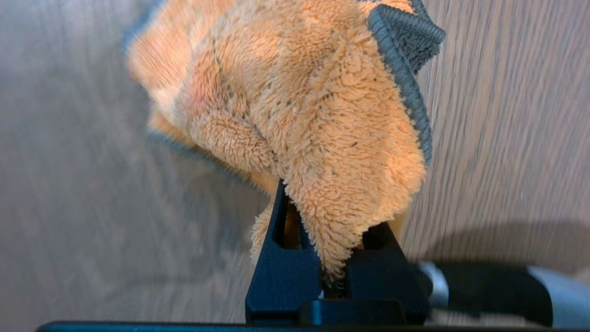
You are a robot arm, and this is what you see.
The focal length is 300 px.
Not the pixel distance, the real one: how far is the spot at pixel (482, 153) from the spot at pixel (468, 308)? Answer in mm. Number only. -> 113
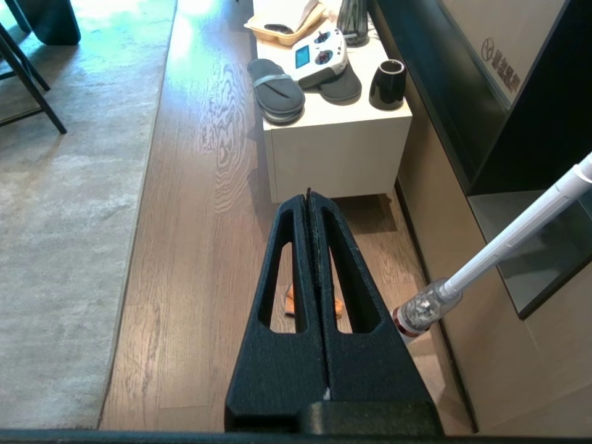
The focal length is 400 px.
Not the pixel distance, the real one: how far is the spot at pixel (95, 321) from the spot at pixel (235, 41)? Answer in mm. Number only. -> 1568
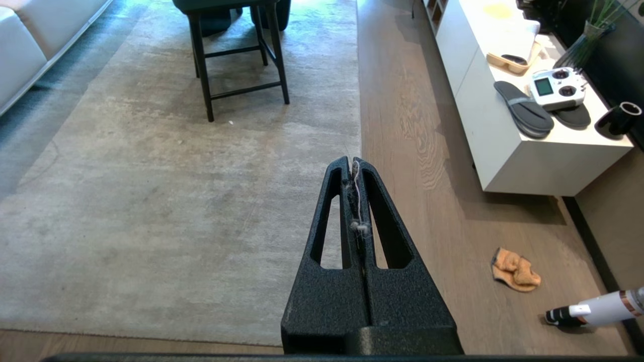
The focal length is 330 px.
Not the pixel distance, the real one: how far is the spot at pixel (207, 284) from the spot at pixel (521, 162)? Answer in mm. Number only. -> 1200
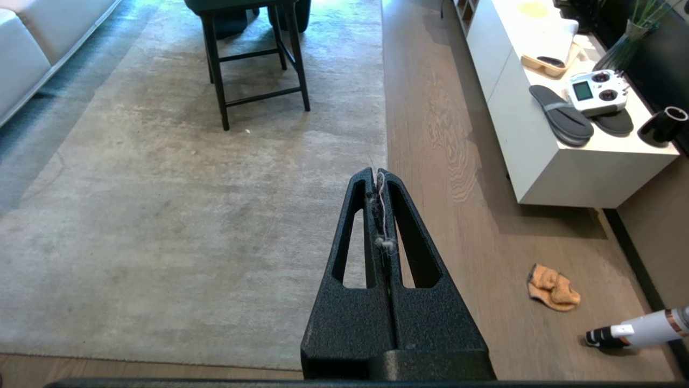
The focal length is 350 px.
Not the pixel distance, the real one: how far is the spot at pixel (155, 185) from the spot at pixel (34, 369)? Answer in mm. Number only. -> 698
